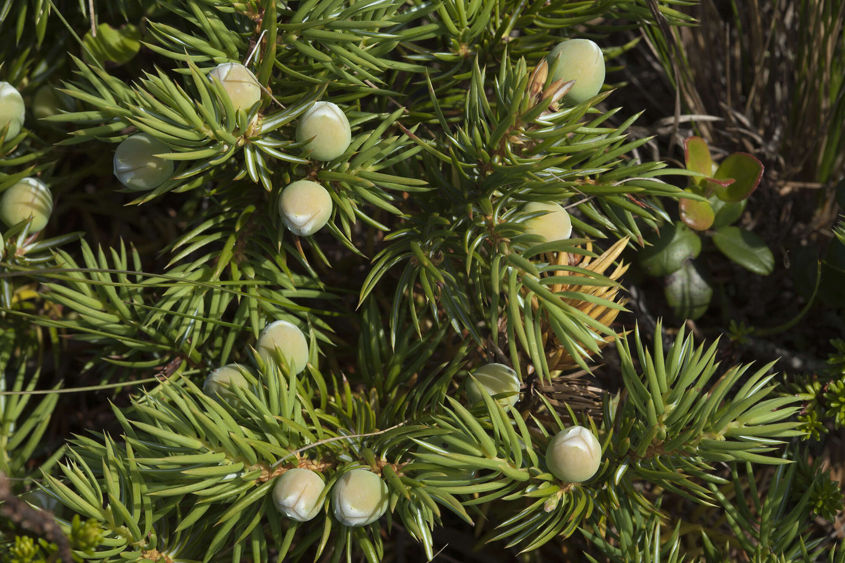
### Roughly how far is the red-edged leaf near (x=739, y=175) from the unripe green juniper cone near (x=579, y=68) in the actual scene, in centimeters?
4.6

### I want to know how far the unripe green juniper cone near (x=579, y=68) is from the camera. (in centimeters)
9.5

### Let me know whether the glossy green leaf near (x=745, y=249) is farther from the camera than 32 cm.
No

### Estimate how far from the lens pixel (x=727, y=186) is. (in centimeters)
12.9

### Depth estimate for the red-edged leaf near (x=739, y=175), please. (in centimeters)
12.8

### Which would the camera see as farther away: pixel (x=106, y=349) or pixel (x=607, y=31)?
pixel (x=607, y=31)

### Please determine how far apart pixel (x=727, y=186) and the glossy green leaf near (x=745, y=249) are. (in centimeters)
1.0

